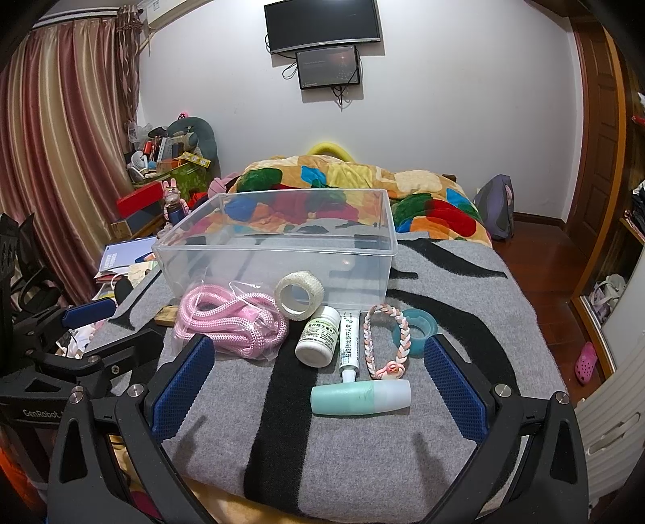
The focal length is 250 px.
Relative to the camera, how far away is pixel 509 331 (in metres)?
0.184

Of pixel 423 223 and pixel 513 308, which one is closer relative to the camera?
pixel 513 308

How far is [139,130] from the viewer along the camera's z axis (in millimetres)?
1458

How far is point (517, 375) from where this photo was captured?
0.485 ft

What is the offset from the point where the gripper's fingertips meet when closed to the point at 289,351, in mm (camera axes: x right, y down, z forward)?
(-24, 36, 77)

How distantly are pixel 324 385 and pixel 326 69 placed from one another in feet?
5.550

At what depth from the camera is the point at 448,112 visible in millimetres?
1268

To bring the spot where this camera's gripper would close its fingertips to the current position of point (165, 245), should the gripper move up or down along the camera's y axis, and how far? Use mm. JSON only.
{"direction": "up", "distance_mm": 61}

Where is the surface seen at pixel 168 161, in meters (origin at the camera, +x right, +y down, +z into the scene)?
(-1.065, -0.767, 1.448)

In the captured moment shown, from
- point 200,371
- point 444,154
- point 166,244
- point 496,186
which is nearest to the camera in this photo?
point 200,371

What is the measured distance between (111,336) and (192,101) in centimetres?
201.6

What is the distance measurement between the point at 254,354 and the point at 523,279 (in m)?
1.527

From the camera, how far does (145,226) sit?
3.494 ft

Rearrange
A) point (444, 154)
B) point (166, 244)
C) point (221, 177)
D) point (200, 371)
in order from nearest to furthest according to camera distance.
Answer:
point (200, 371) → point (166, 244) → point (444, 154) → point (221, 177)

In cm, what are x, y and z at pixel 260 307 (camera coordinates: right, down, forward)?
(-5.0, 3.6, 21.7)

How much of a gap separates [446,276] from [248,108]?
181.6 cm

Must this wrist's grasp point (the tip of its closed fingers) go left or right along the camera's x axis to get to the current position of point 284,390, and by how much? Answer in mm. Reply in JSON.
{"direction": "left", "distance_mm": 26}

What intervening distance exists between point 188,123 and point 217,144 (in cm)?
30.6

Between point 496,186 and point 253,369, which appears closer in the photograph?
point 253,369

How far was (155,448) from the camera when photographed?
0.040 metres

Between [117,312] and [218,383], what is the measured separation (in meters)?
0.206

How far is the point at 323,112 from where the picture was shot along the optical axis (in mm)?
1464

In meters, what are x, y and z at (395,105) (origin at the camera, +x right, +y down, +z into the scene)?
(0.524, -1.071, 1.334)

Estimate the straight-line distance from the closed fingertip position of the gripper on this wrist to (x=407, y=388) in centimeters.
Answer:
8.2

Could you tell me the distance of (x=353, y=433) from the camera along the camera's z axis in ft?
0.463

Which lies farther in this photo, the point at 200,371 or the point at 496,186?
the point at 496,186

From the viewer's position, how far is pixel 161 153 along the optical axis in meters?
1.482
